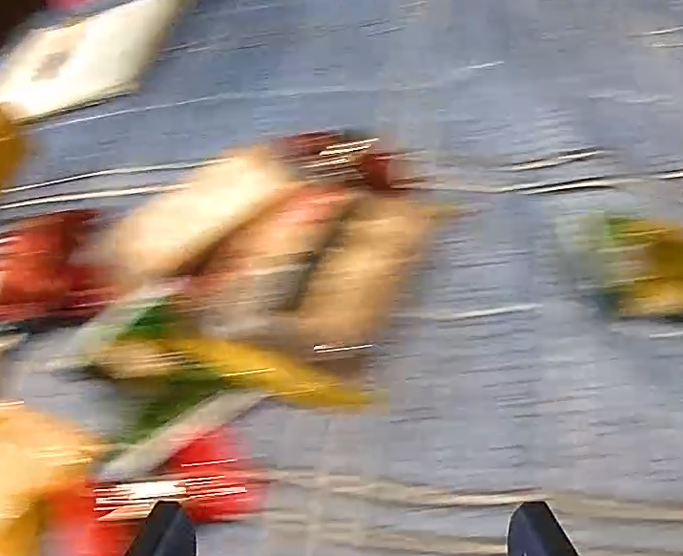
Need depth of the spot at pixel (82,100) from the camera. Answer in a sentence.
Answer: In camera coordinates, the spot at pixel (82,100) has a depth of 38.7 centimeters.
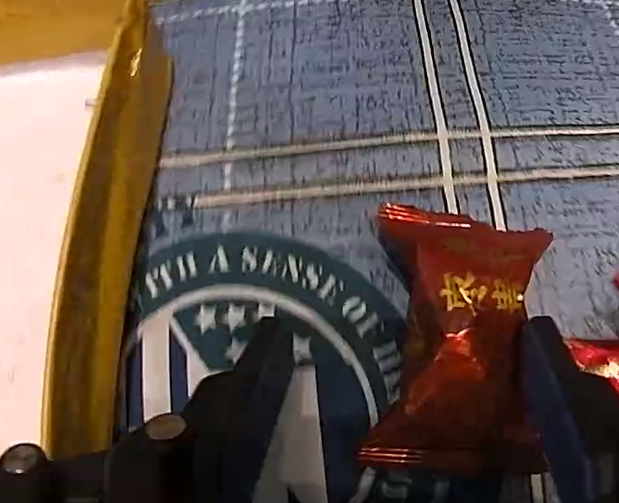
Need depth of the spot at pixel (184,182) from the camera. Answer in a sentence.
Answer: In camera coordinates, the spot at pixel (184,182) has a depth of 16.9 centimeters.
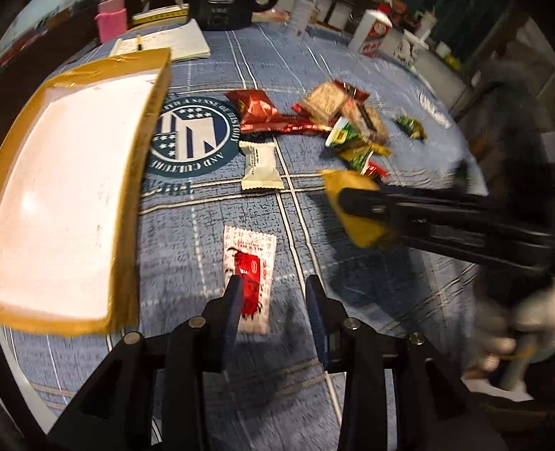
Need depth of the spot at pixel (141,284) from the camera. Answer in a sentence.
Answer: In camera coordinates, the spot at pixel (141,284) has a depth of 12.9 centimeters.
